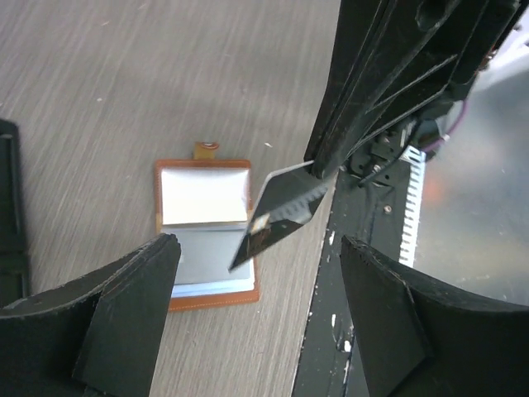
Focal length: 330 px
Relative to where the hand is now, is the grey credit card left or right?
right
Ignoring left-right and up-down, how far ahead of the fingers along the approach axis is the grey credit card?
19 mm
